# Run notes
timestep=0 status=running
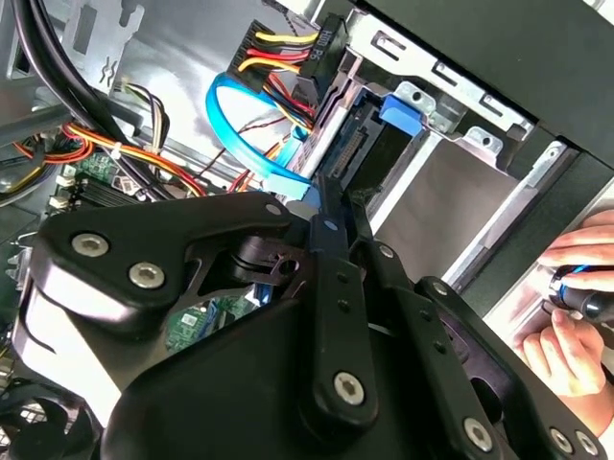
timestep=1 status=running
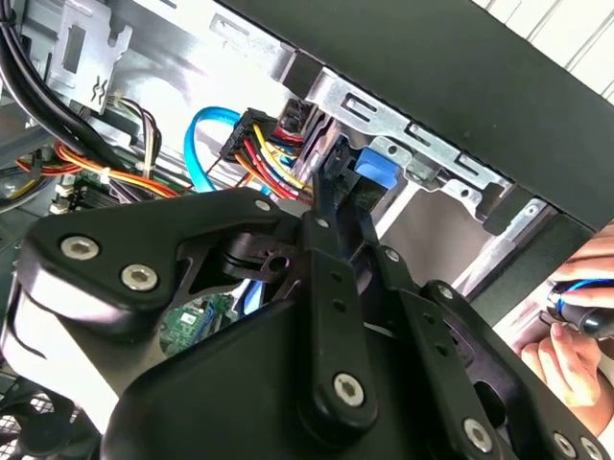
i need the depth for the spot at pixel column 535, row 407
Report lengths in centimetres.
About 8.5cm.
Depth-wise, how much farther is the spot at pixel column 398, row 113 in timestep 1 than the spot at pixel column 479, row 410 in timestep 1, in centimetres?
About 5.4cm.
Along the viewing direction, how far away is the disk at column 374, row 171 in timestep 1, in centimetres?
About 14.5cm.
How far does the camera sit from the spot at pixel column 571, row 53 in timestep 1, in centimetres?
About 27.1cm.
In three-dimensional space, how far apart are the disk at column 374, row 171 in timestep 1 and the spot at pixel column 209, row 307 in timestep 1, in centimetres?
About 26.3cm.
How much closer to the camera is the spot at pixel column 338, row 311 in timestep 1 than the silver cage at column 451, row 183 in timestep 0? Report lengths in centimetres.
15.6cm.
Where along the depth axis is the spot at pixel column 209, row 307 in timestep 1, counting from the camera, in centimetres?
About 35.9cm.
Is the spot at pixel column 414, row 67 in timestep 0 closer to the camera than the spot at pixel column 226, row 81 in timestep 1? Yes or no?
Yes.
